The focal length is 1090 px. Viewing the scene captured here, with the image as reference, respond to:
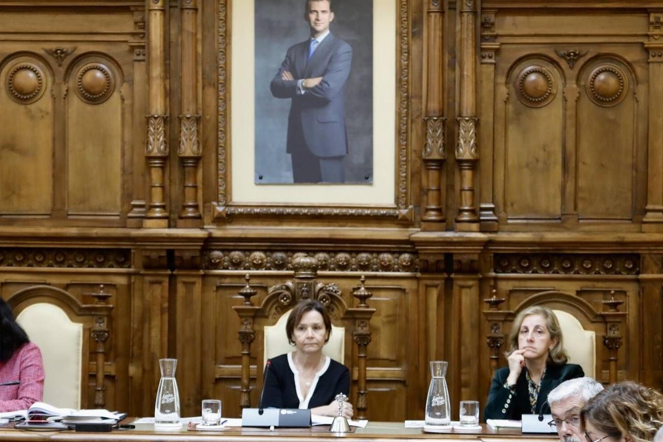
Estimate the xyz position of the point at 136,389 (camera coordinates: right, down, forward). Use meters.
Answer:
(-1.11, 0.96, 6.16)

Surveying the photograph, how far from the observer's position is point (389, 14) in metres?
6.23

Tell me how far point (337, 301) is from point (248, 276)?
540 millimetres

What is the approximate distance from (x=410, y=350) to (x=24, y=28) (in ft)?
9.54

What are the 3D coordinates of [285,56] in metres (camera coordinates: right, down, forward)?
(-0.26, -0.94, 6.27)

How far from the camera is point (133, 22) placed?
6.34 metres

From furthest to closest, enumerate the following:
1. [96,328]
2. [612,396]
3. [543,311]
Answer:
[96,328] → [543,311] → [612,396]

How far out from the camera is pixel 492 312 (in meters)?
5.79

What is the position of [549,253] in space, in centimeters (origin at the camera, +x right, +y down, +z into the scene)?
(123, 18, 620)

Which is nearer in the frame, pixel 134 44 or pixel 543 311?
pixel 543 311

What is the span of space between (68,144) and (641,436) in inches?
173

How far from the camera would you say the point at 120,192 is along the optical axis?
249 inches

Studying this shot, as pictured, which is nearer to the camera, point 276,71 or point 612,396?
point 612,396

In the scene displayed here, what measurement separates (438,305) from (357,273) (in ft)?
1.61

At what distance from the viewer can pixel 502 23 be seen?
20.6ft

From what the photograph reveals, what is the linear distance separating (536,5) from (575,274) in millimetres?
1532

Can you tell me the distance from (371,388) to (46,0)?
2.90 meters

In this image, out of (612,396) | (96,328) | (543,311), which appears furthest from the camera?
(96,328)

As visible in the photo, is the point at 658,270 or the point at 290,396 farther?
the point at 658,270

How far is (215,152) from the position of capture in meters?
6.27

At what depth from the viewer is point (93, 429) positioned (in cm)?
423

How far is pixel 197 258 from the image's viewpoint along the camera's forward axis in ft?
20.1

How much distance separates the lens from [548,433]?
167 inches
